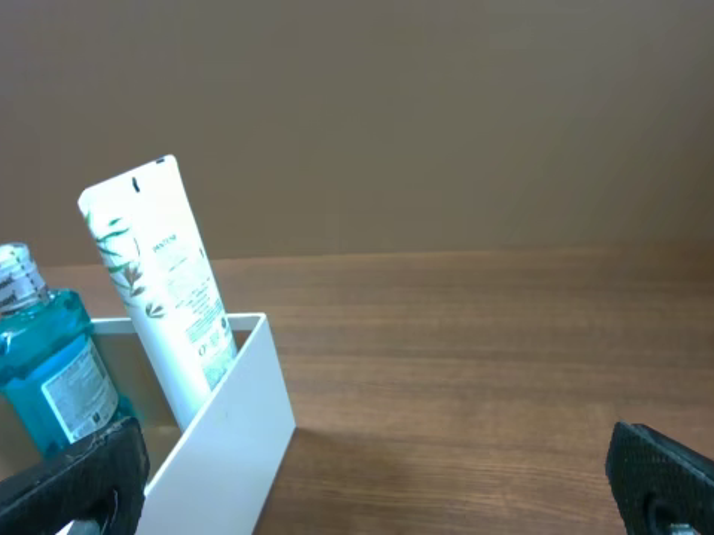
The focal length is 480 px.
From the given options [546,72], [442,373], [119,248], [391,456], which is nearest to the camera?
[119,248]

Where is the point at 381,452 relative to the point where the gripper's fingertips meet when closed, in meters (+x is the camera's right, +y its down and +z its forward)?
(0.011, 0.095, 0.242)

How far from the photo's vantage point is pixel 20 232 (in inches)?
30.63

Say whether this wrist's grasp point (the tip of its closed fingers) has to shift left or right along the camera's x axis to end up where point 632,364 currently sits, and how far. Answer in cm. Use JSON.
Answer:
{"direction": "right", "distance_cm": 21.6}

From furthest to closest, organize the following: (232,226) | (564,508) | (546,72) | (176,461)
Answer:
(232,226) > (546,72) > (564,508) > (176,461)

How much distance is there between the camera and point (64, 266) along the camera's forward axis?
78.6cm

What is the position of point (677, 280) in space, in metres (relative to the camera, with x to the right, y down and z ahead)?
(0.330, 0.013, 0.472)

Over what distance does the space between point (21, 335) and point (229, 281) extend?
344 millimetres

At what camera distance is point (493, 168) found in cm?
55.5

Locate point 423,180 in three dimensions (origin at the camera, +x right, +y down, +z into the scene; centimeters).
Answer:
(8.1, -10.6, 58.2)

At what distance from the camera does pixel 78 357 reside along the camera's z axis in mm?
326

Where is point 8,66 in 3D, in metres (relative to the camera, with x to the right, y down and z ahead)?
(-0.444, -0.258, 0.642)

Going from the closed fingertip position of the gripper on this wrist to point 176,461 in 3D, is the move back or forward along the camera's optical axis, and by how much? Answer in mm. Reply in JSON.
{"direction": "forward", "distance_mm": 130}

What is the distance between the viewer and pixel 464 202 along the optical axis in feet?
1.91

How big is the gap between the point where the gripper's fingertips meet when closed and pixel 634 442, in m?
0.05

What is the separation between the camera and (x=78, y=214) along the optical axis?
2.410ft

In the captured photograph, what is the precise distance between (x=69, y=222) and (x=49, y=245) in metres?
0.07

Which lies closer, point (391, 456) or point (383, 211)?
point (391, 456)

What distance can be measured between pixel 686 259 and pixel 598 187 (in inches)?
4.82

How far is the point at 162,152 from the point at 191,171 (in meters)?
0.04

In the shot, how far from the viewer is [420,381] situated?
0.40 meters

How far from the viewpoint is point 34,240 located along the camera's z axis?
77.8cm

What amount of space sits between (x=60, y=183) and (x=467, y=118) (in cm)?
57.7

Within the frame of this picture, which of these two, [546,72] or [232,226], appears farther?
[232,226]

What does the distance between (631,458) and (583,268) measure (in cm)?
48.6

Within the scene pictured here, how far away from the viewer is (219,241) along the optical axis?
0.70 meters
